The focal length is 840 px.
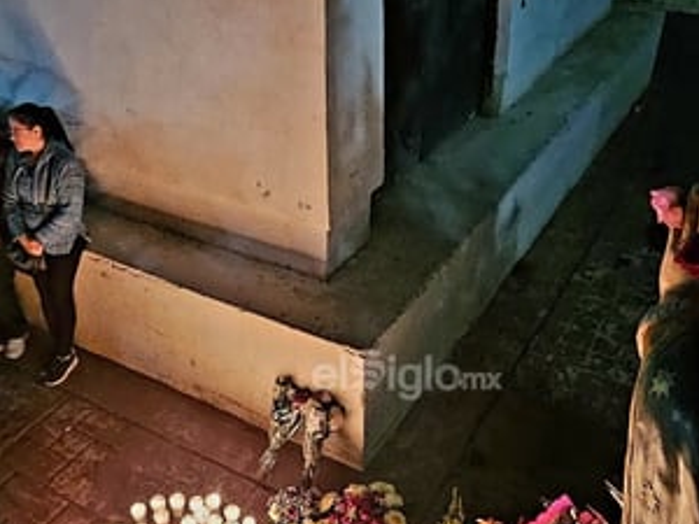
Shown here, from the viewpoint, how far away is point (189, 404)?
17.0ft

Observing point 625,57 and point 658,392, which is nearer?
point 658,392

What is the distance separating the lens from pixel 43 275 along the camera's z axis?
4.94 metres

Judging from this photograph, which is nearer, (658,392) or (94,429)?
(658,392)

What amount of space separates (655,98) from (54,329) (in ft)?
23.0

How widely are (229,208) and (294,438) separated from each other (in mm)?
1385

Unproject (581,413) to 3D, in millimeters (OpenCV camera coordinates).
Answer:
(1392, 923, 5167)

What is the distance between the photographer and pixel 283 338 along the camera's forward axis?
453cm

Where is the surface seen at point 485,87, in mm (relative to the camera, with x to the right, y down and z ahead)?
(1024, -1330, 6499)

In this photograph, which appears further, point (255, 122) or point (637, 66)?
point (637, 66)

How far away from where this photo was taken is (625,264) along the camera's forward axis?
6.57 m

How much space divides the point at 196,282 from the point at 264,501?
1285 millimetres

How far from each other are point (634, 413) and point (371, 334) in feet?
7.45

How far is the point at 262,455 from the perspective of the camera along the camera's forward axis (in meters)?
4.84

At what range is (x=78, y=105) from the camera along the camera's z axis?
5.12m

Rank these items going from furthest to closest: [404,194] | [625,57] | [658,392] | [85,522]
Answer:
[625,57]
[404,194]
[85,522]
[658,392]

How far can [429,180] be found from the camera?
18.8 ft

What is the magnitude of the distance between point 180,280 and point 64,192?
2.68 ft

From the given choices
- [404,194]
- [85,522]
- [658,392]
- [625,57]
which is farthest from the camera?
[625,57]

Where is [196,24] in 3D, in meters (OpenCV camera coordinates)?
(-0.81, -1.24, 4.38)

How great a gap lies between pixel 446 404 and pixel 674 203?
9.80ft

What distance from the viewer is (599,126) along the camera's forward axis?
7.94 m

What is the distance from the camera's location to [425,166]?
585 cm
